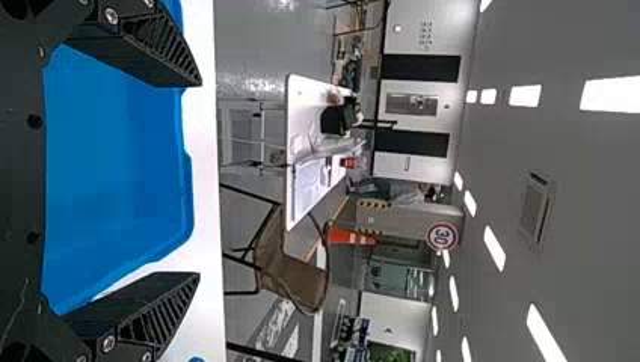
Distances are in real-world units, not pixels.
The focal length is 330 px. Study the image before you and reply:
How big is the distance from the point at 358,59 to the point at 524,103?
2.81m

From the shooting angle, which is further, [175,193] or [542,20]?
[542,20]

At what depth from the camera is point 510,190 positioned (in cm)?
489.9

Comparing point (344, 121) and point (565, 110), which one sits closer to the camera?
point (344, 121)

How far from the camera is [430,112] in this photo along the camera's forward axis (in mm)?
9211

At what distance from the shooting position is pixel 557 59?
12.622 ft

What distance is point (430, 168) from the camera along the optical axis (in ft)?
32.12

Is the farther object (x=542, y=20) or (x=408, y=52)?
(x=408, y=52)

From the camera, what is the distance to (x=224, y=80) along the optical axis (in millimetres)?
2110

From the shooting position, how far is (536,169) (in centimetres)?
407.4

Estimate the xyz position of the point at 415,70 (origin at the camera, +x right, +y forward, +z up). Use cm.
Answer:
(259.6, 886.4, 299.3)

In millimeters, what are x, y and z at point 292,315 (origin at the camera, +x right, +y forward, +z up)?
(-349, 4005, -1679)

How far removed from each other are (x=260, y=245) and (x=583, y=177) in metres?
3.10

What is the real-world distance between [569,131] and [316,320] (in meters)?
4.33

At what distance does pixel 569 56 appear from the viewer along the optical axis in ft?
11.76

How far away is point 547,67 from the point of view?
13.467 ft

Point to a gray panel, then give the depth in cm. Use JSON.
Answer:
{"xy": [408, 217], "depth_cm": 822.7}

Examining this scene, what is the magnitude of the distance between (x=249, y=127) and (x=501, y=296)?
4503mm
